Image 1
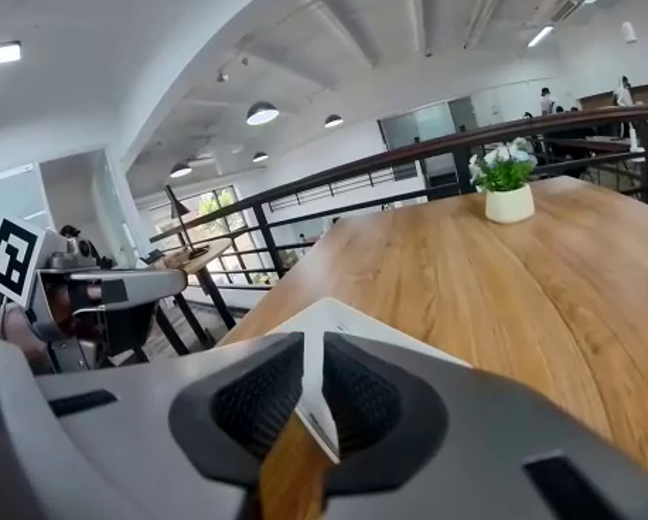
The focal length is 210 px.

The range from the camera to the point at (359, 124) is 5.58m.
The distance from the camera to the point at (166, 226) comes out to 5.49m.
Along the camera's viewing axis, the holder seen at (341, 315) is 0.31m out.
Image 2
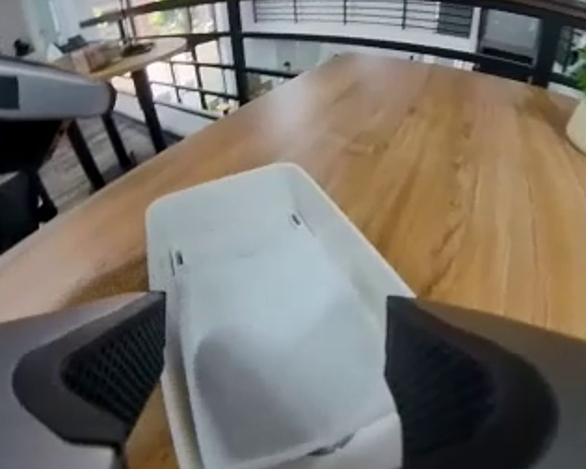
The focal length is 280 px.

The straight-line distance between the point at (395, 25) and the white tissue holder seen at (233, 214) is 6.68m.
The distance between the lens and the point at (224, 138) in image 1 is 5.59m.
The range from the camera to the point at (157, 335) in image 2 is 0.09m.
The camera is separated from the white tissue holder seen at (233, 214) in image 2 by 0.24m.
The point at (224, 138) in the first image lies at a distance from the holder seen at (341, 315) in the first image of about 7.24m.
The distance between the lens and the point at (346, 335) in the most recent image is 0.19m.
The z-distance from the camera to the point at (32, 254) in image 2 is 0.23m.
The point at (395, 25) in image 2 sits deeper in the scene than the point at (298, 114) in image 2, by 4.36m.
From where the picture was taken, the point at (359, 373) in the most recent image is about 0.17m away.
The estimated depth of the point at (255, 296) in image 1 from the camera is 2.01m.
